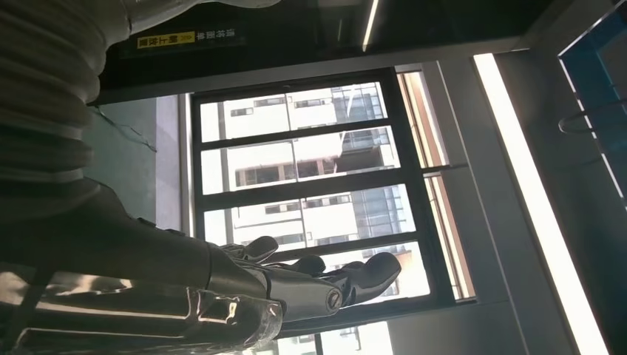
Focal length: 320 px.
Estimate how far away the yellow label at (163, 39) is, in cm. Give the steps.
Actual size ≈ 8.6 cm
Edge pixels: (137, 43), (195, 36)
Apparent size = sqrt((195 - 137)^2 + (43 - 36)^2) = 58 px
Depth = focal length * actual size / apparent size = 320 * 8.6 / 58 = 47.4 cm
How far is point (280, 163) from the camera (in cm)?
274.8
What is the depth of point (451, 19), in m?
0.50
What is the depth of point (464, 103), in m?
2.58
